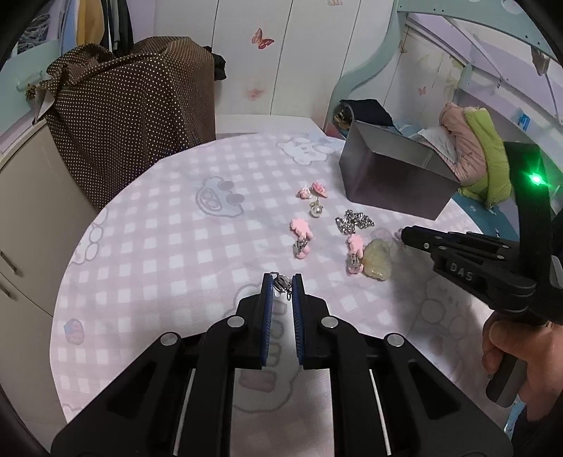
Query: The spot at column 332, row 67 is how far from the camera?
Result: About 104.1 centimeters.
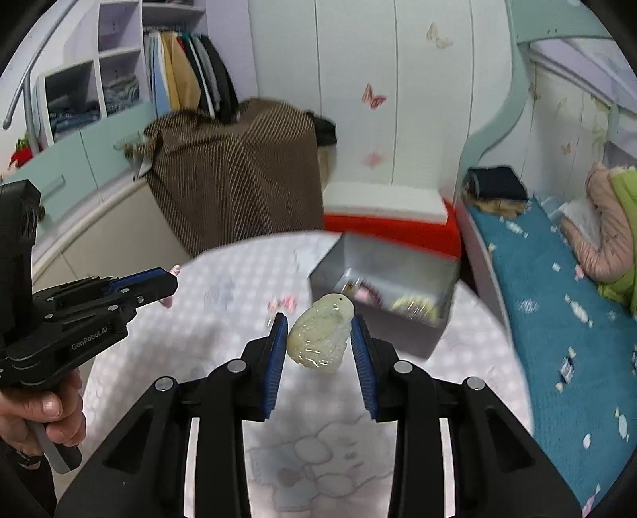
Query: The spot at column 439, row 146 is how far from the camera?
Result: About 109.3 centimeters.
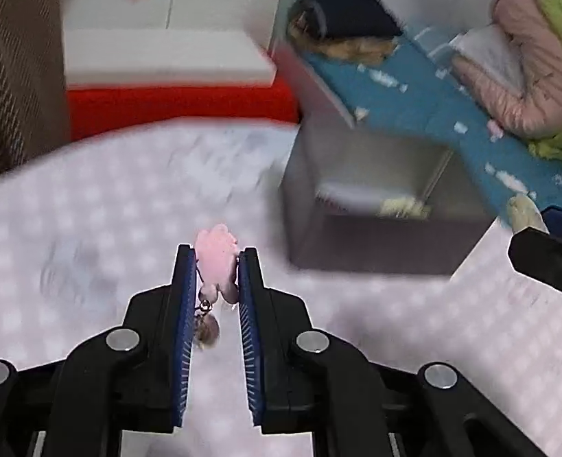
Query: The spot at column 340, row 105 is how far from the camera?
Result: About 109.8 centimeters.
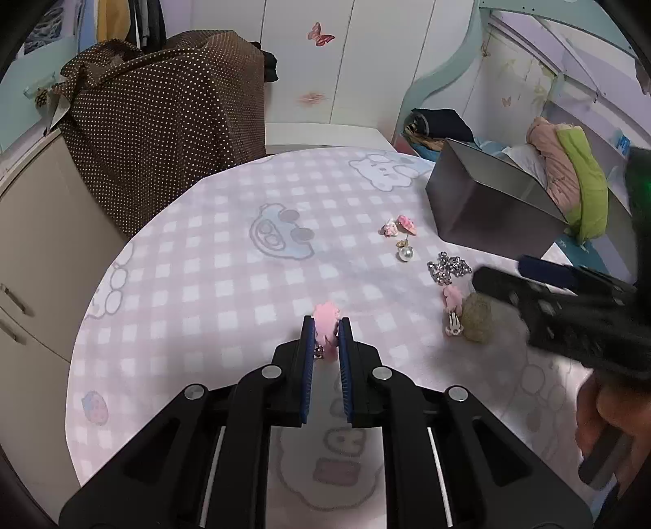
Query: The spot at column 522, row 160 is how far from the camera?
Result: About 96.2 centimeters.
